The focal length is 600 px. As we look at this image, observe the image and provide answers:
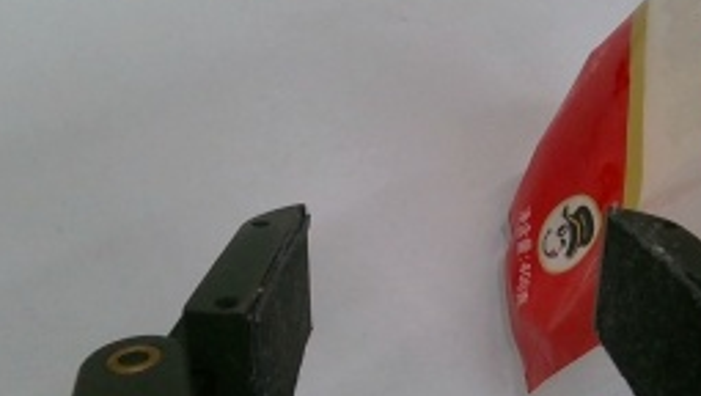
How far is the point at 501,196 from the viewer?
0.673 feet

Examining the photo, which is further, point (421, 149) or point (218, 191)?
point (421, 149)

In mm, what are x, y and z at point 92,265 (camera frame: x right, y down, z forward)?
(-71, 19, 169)

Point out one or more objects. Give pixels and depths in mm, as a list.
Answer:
- sugar pouch (694,122): 131 mm

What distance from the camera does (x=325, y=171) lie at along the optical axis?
198 millimetres

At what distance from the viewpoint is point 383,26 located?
0.237 metres

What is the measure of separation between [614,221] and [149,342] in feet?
0.241

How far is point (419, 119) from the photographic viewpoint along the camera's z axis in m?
0.216

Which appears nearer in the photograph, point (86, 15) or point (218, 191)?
point (218, 191)

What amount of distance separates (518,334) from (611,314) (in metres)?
0.074

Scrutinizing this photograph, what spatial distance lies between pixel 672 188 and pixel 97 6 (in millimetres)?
191

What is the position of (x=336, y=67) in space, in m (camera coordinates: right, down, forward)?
(-0.004, -0.047, 0.222)

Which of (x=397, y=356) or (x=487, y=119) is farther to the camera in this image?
(x=487, y=119)

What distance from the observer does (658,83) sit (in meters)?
0.146

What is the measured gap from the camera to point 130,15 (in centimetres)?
21.7

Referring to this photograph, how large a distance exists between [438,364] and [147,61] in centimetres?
13.7

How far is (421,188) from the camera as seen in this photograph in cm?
20.1

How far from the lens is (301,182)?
0.636 ft
